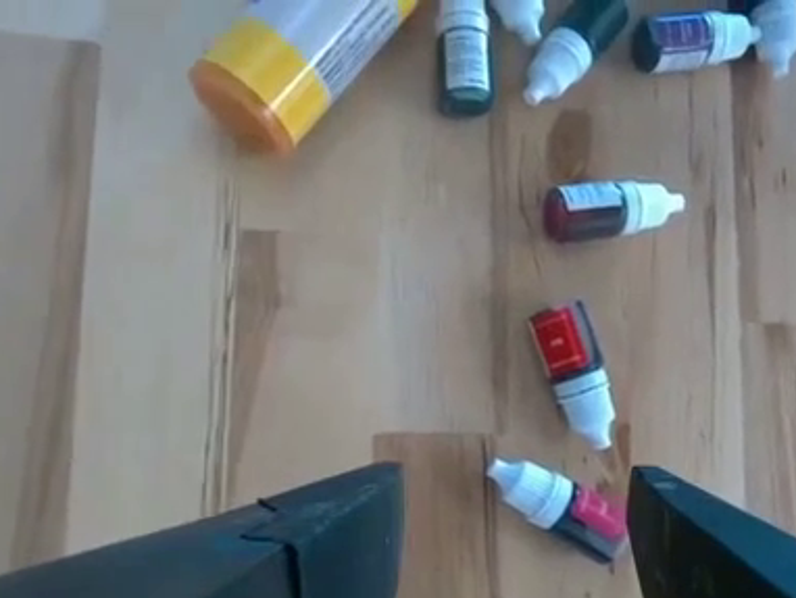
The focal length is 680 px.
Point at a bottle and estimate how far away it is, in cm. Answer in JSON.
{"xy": [561, 507], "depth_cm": 20.9}
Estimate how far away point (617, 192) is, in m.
0.224
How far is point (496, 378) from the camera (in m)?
0.227
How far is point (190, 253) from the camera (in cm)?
21.1
